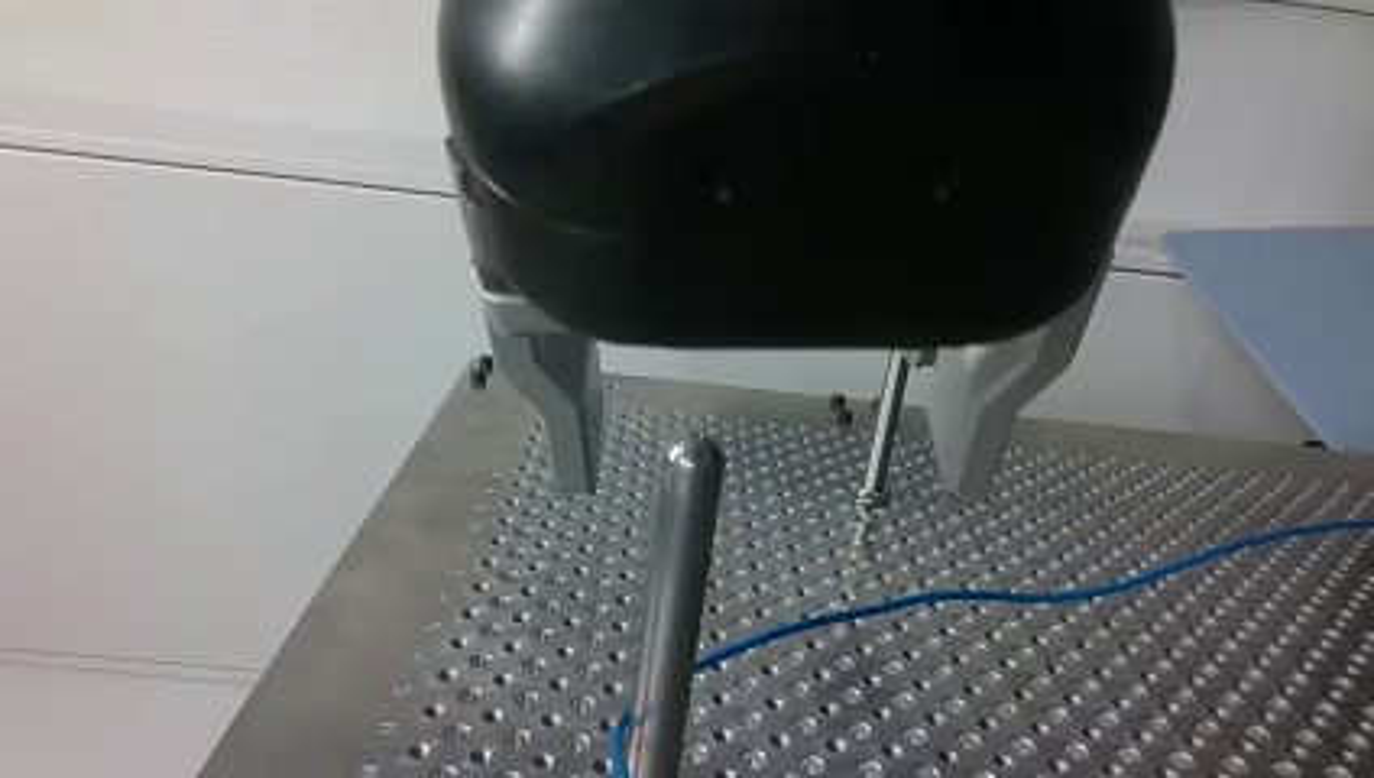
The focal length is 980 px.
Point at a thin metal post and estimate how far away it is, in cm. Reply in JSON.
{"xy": [688, 504], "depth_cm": 18.1}
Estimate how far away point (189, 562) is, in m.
1.247
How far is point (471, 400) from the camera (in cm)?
60.2
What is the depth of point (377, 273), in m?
1.117
